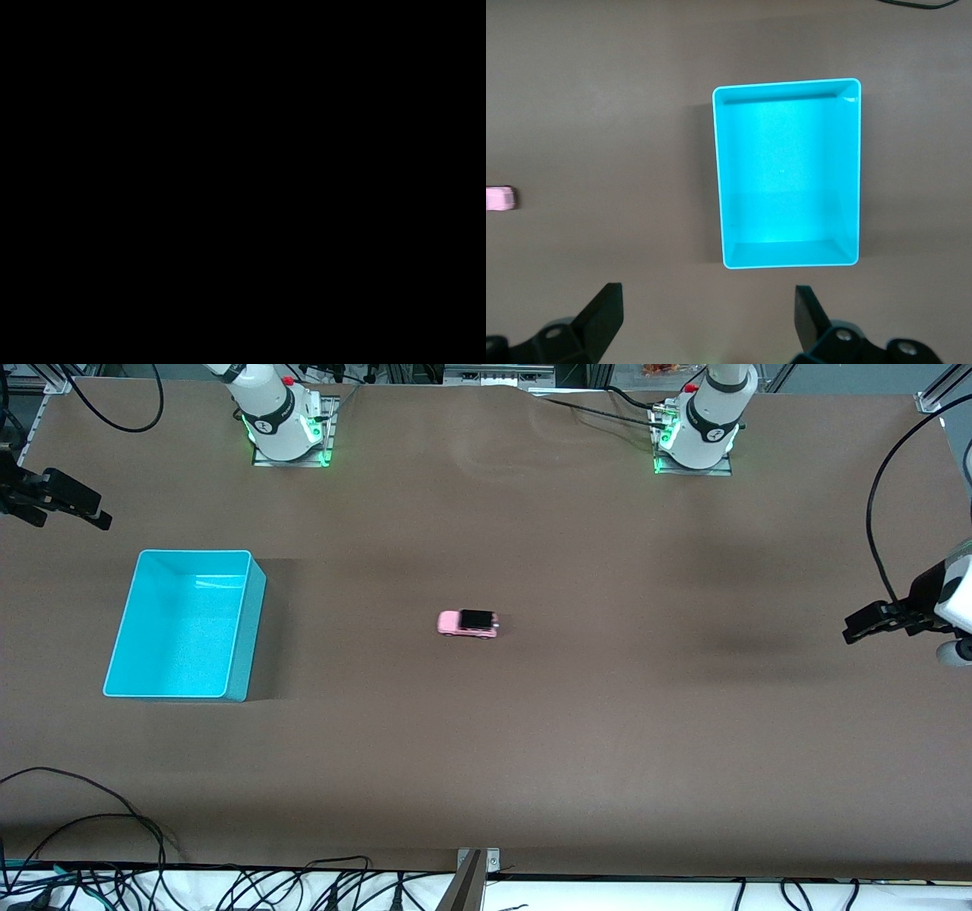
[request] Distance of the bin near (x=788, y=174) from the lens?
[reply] about 24.0 inches
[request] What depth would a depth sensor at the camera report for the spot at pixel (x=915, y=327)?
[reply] about 25.5 inches
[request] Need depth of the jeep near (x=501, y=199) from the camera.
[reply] about 25.4 inches
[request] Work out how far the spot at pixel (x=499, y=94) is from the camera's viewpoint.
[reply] about 24.3 inches
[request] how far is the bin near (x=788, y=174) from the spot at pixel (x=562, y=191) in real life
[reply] about 19.3 inches
